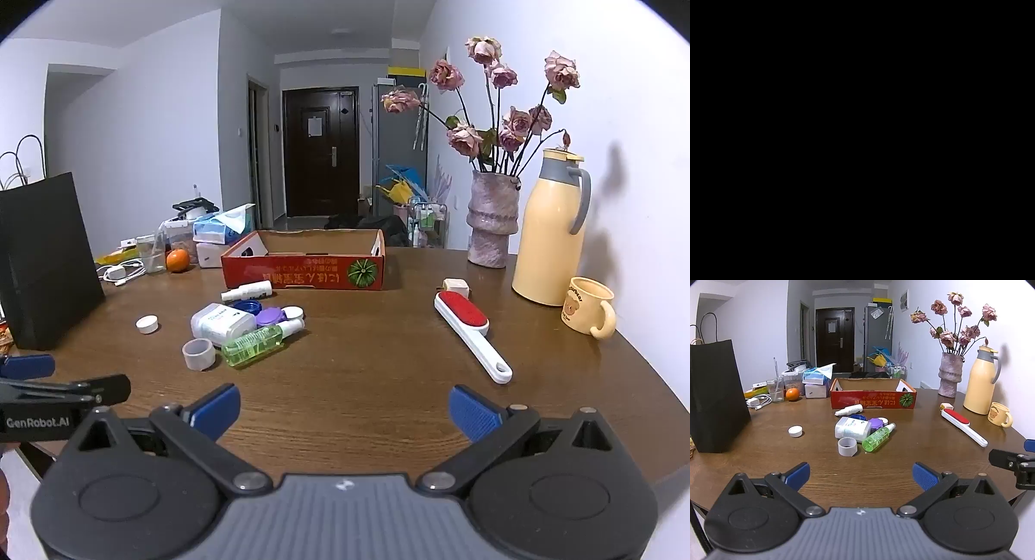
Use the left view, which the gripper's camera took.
The depth of the lint brush located at [472, 334] is 1.5 ft.
The camera's distance to pixel [157, 350] comes out to 1.5 ft.
Checking pixel [205, 275] against pixel [141, 98], the farther from the camera turns out to be pixel [141, 98].
Relative to the camera, pixel [580, 316] sits at a depth of 1.5 ft.
A string stretched from pixel [580, 316] to the lint brush located at [472, 334] would measure 0.8 ft.
